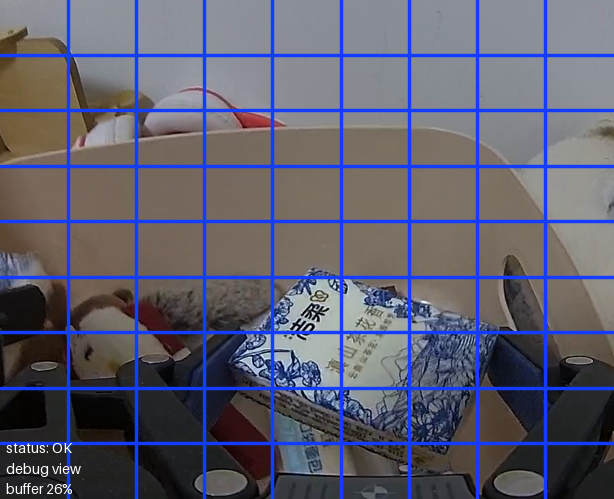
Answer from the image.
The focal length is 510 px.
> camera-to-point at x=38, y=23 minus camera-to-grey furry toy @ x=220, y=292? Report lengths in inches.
Something like 6 inches.
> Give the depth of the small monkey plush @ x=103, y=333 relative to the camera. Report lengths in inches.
8 inches.
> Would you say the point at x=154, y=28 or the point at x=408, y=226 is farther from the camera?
Probably the point at x=154, y=28.
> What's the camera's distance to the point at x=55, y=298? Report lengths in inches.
10 inches from the camera.
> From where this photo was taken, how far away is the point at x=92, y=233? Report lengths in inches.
Somewhere near 11 inches.
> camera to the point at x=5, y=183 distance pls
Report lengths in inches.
Its depth is about 10 inches.
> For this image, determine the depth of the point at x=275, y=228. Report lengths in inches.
11 inches.
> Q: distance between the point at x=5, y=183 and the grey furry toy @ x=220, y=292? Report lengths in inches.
Estimated: 6 inches.
